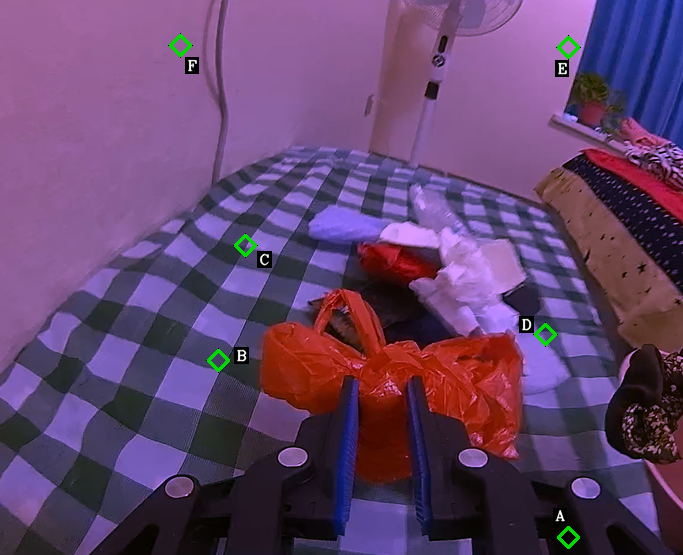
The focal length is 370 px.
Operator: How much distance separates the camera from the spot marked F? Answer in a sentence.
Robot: The z-distance from the camera to the spot marked F is 10.8 inches.
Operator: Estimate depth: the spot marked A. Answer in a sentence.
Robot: The spot marked A sits 1.9 inches from the camera.
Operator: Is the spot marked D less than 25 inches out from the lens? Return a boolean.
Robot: True
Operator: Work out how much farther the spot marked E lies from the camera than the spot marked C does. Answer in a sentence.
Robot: Compared with the spot marked C, the spot marked E is farther from the lens by 31.1 inches.
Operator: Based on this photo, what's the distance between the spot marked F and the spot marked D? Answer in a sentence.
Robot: A string stretched from the spot marked F to the spot marked D would measure 17.1 inches.
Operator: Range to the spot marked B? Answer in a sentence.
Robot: From the lens, the spot marked B is about 8.8 inches away.
